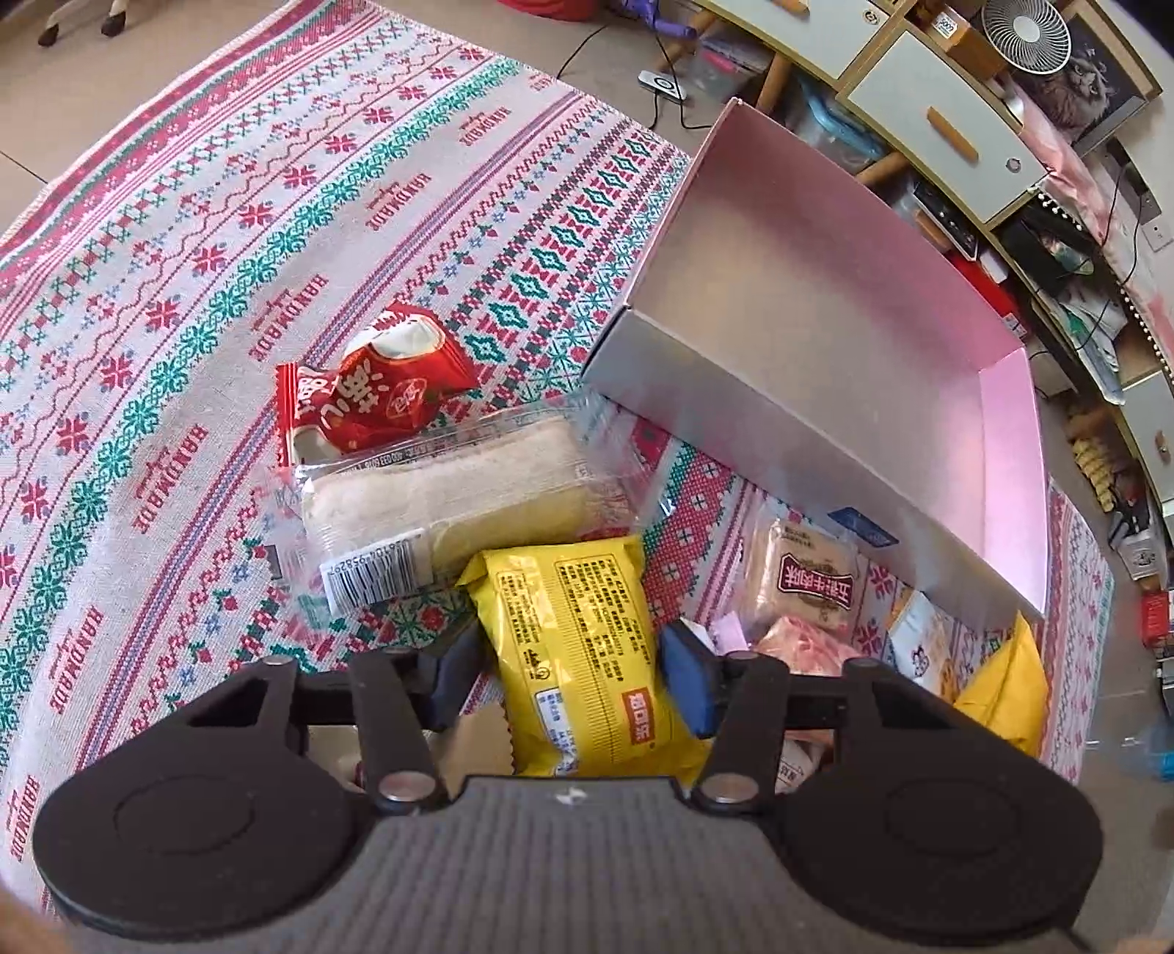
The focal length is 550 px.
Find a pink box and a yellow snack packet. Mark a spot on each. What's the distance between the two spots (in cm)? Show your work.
Pink box: pixel (784, 326), depth ≈ 24.3 cm
Yellow snack packet: pixel (564, 614), depth ≈ 14.1 cm
Difference across the image ≈ 15.7 cm
Depth difference = 24.3 − 14.1 = 10.2 cm
Total distance = √(difference across the image² + depth difference²) = √(15.7² + 10.2²) = 18.7 cm
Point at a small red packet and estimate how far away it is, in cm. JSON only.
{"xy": [401, 365], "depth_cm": 14.3}
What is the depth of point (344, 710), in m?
0.086
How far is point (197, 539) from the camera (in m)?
0.142
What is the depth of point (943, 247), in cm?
85.2
